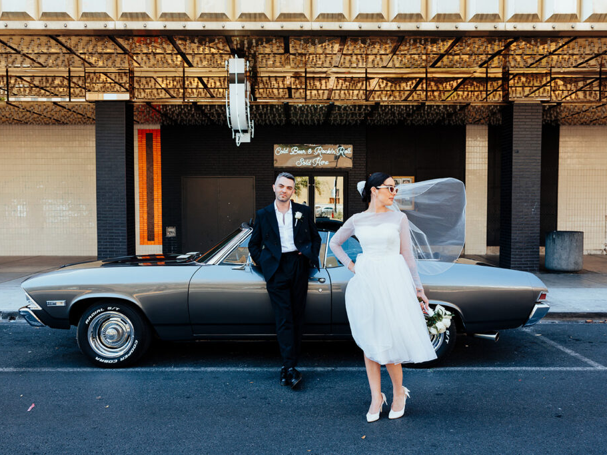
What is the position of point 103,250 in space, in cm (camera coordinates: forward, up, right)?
(1031, -48, -424)

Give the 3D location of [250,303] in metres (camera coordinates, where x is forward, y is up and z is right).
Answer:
(4.59, -0.72, -0.50)

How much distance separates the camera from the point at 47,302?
15.4ft

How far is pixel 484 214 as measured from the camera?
45.3 ft

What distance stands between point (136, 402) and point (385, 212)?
8.19ft

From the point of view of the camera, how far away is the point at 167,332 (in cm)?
473

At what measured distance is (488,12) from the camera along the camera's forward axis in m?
7.32

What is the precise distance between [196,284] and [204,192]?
9123mm

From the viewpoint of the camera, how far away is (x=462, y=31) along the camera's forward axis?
746 cm

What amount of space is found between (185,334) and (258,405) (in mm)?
1237

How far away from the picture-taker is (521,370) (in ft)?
15.4

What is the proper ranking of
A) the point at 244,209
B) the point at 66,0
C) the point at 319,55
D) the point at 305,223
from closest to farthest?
the point at 305,223 → the point at 66,0 → the point at 319,55 → the point at 244,209

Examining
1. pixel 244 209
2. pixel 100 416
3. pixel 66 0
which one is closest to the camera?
pixel 100 416

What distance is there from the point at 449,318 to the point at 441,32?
17.6ft

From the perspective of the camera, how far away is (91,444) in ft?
10.6

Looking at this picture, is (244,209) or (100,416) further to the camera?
(244,209)

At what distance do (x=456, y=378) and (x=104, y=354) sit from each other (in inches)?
132

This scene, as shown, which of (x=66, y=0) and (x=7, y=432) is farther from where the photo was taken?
(x=66, y=0)

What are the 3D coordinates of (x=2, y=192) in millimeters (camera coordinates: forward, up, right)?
(13973, 996, -8655)

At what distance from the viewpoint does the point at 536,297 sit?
4.72m

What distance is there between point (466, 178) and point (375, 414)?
11.4 metres

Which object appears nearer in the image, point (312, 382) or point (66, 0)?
point (312, 382)

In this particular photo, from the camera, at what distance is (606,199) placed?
46.2 feet
